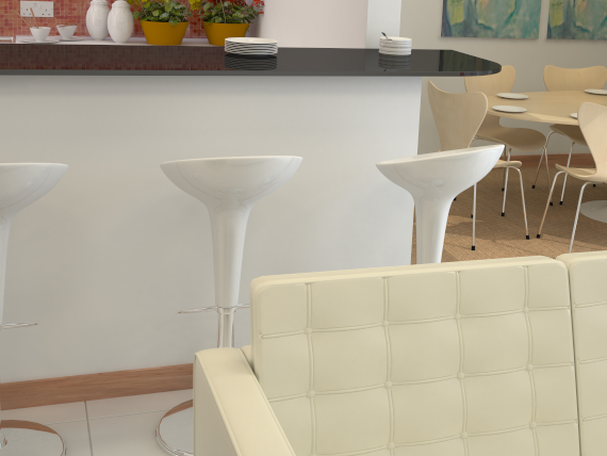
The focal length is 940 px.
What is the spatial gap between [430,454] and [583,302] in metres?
0.52

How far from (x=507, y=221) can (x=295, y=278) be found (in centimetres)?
401

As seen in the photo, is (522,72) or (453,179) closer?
(453,179)

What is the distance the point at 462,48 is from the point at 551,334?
495 cm

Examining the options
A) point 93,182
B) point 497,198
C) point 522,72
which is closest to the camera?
point 93,182

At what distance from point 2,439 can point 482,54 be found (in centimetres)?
488

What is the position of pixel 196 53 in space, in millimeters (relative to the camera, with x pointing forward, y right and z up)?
(3673, -419, 678)

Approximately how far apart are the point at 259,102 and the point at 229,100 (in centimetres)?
11

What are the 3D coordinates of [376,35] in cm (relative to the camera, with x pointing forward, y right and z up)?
(413, 32, 85)

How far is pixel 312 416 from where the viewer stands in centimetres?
213

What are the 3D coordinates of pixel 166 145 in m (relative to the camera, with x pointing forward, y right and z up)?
(3.38, -0.48, 0.29)

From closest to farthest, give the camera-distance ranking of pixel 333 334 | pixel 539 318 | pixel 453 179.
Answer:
1. pixel 333 334
2. pixel 539 318
3. pixel 453 179

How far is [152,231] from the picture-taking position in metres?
3.46

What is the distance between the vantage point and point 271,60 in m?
3.58

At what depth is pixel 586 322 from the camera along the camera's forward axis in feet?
7.60

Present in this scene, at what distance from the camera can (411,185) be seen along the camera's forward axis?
126 inches

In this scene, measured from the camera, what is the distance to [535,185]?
674cm

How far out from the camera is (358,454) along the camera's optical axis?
2.16 m

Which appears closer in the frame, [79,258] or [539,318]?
[539,318]

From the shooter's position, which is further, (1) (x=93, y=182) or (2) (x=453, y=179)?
(1) (x=93, y=182)

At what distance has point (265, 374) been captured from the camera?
82.7 inches

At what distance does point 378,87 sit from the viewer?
11.6 feet

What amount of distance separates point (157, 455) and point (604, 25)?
5.40 m
